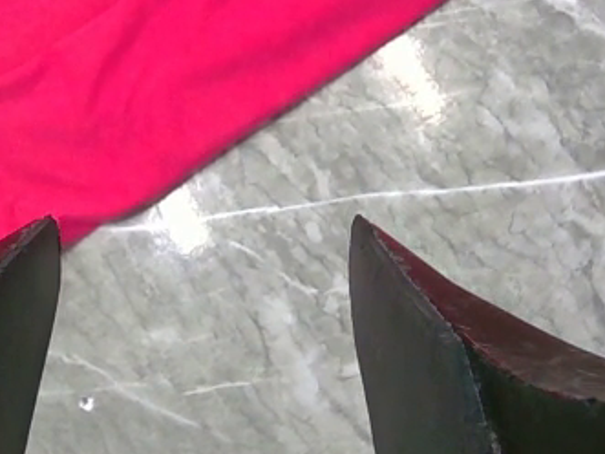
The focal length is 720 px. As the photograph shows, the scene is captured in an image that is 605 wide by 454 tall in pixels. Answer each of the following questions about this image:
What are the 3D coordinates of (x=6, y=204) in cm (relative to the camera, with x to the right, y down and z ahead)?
(-14.6, -1.1, 34.3)

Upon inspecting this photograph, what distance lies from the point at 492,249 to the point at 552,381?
0.246m

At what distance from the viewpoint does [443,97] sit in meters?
0.320

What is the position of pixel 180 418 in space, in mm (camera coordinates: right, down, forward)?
(-56, 86, 332)

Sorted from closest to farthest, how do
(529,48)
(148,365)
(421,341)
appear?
(421,341) → (529,48) → (148,365)

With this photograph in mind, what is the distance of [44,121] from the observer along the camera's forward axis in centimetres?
34.2

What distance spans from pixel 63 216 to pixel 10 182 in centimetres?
3.5

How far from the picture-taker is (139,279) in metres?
0.338

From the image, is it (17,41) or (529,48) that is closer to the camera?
(529,48)

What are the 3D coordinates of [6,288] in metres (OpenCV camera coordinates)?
(-0.048, 0.010, 0.114)

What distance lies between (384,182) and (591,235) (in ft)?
0.281

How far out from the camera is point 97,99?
0.338 m

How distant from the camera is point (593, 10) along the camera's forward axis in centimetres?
31.1

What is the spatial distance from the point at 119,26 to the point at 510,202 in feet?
0.651

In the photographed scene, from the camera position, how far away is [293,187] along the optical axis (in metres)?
0.328

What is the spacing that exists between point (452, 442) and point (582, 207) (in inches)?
9.63

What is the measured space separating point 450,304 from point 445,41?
0.241m

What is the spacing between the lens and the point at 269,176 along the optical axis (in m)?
0.330

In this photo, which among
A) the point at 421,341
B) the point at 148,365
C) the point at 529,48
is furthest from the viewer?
the point at 148,365

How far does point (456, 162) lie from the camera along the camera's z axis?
317mm

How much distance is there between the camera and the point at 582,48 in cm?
31.1

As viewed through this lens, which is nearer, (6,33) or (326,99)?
(326,99)

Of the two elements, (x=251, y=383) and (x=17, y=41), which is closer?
(x=251, y=383)
